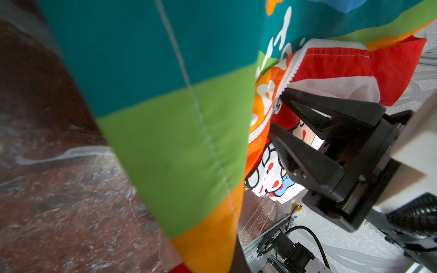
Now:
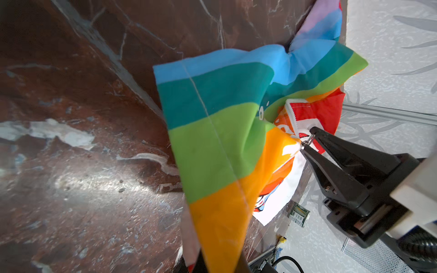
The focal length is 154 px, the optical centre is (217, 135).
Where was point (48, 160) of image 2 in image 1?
out of view
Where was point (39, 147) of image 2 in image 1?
out of view
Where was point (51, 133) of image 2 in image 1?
out of view
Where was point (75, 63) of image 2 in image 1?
out of view
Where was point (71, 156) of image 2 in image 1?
out of view
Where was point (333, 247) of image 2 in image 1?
hidden
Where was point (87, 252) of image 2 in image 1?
out of view
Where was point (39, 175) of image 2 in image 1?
out of view
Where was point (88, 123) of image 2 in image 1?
out of view
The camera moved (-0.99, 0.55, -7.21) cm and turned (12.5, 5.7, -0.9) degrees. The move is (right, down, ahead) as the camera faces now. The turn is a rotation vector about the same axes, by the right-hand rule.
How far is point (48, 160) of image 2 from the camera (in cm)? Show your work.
Same point in image 1: out of view, so can't triangulate
Depth by eye ≈ 9.9 cm
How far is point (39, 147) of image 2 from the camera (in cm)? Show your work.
Same point in image 1: out of view, so can't triangulate
Depth by eye ≈ 9.4 cm
